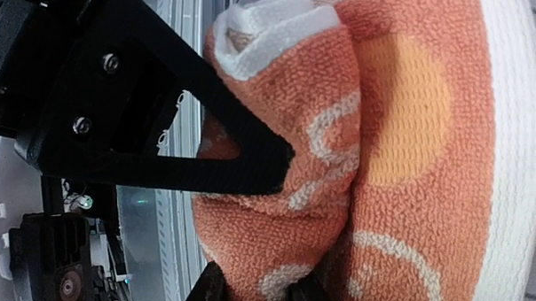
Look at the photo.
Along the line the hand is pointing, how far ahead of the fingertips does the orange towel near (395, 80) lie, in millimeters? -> 12 millimeters
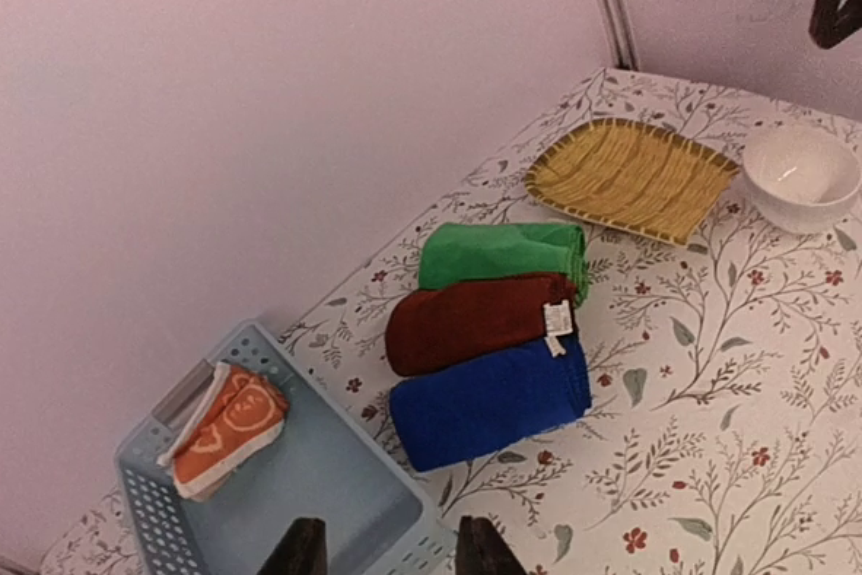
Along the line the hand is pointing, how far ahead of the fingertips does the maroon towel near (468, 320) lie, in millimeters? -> 269 millimeters
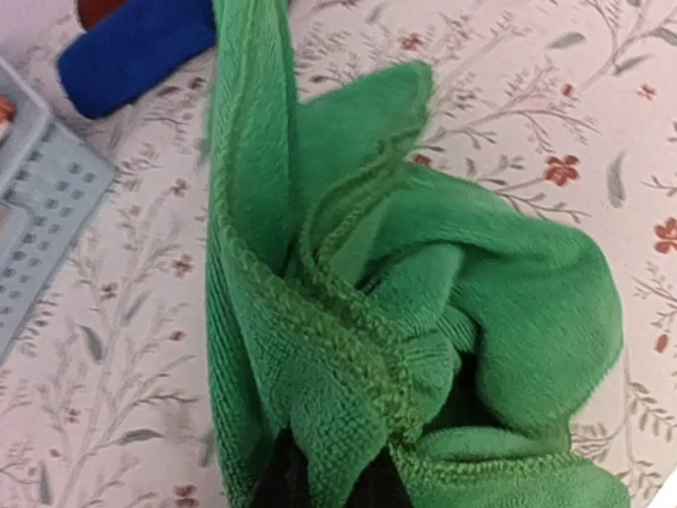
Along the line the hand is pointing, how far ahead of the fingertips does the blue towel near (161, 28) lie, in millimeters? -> 274 millimeters
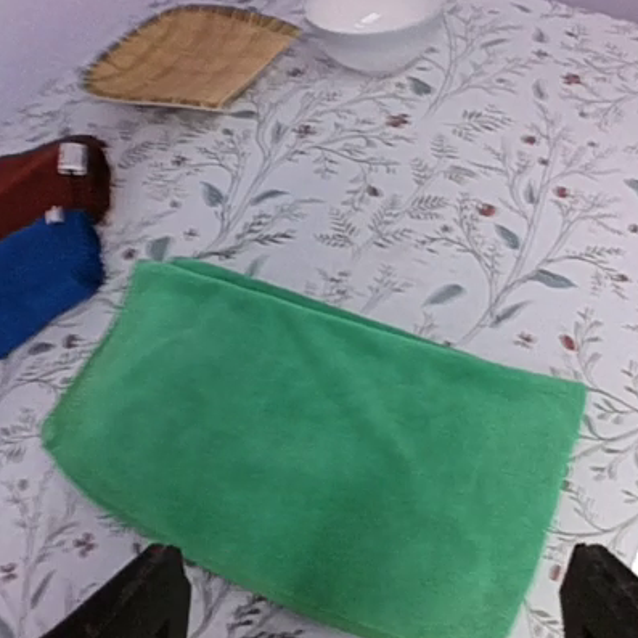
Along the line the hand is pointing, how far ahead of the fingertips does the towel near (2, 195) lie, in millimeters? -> 284 millimeters
